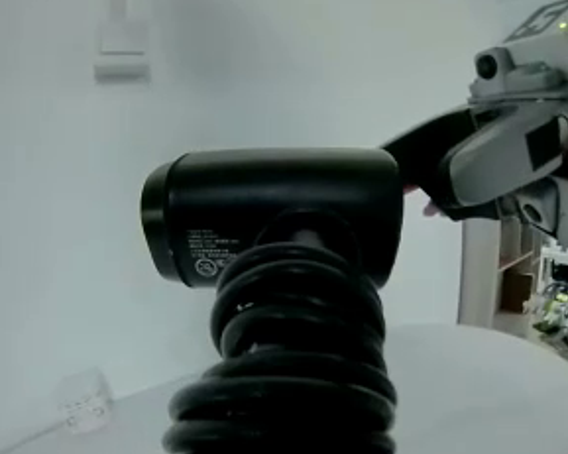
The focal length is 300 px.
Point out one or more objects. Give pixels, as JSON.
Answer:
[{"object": "cord", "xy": [284, 372]}]

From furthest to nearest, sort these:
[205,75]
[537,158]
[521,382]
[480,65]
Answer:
1. [205,75]
2. [521,382]
3. [480,65]
4. [537,158]

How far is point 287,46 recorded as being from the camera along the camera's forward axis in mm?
588

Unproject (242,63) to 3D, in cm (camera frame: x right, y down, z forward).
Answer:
(-7.3, -30.1, 53.6)

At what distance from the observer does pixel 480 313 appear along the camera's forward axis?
3.212 feet

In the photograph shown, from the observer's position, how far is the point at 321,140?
63.8 cm

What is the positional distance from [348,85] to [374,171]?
0.640 metres

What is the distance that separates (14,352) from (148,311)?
0.726 ft

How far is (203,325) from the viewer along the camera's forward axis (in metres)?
0.493

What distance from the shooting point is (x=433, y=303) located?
0.879 m

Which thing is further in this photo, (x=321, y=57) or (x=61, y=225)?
(x=321, y=57)

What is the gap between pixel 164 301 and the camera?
459 mm

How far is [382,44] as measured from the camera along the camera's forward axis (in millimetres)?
740

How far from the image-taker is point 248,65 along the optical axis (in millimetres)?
543

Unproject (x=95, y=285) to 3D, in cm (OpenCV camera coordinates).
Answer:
(-28.7, 7.7, 40.1)

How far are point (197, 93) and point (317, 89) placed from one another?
10.21 inches

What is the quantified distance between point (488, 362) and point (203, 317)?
1.729 feet

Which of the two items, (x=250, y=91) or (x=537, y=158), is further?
(x=250, y=91)
